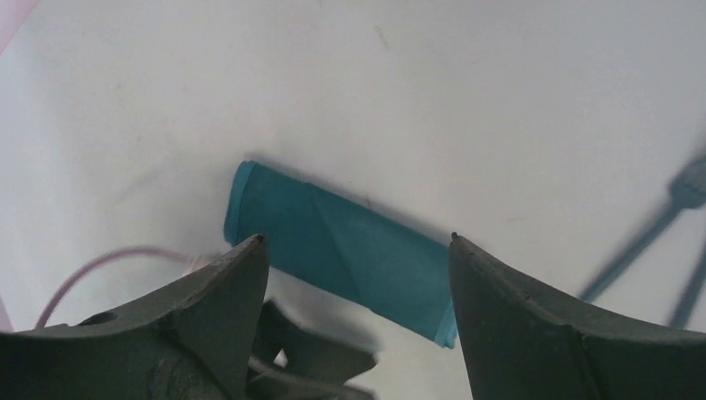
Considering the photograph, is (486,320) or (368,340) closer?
(486,320)

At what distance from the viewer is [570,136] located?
27.4 centimetres

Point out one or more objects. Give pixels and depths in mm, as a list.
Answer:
- case (336, 252): 356 mm

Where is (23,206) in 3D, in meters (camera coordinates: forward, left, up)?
(0.640, 0.536, -0.011)

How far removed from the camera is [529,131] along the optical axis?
28.6 centimetres

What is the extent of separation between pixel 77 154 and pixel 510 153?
1.866ft

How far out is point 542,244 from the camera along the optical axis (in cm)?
29.4

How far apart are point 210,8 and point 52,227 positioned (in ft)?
1.474

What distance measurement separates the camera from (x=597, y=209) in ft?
0.897

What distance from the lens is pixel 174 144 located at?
458 mm

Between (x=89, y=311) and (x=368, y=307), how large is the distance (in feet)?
1.617

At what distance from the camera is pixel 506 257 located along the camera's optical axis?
1.009ft

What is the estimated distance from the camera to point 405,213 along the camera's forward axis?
13.42 inches

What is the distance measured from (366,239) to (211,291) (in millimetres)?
251

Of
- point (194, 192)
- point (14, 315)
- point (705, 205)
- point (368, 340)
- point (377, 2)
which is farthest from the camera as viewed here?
point (14, 315)

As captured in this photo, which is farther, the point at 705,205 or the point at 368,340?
the point at 368,340

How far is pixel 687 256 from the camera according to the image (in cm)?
25.4

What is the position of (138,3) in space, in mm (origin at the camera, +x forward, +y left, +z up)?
(450, 247, 227)
